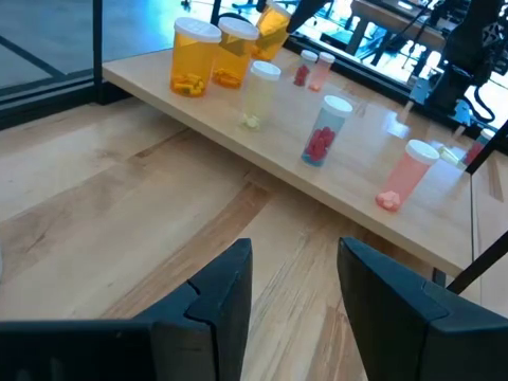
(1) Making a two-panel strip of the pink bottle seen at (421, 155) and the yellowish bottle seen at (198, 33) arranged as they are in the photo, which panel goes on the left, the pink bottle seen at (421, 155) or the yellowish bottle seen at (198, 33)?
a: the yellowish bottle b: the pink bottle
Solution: a: the yellowish bottle
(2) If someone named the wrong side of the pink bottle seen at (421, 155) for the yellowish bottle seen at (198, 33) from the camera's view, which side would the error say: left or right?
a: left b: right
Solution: b: right
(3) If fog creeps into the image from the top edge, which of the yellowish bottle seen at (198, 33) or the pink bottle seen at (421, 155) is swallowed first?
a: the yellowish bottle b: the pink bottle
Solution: a: the yellowish bottle
